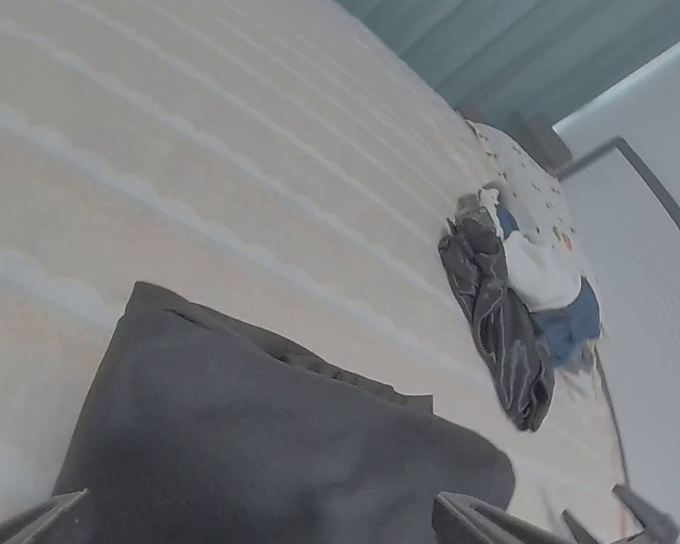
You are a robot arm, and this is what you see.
How much more depth does the spot at x=533, y=453 have than the spot at x=216, y=48? Use inches. Answer: 2.8 in
Find the distance between the spot at x=581, y=363 and the camera. Use inches. Answer: 24.6 in
What's the camera depth reading for the spot at x=230, y=475? Use inches. Answer: 5.1 in
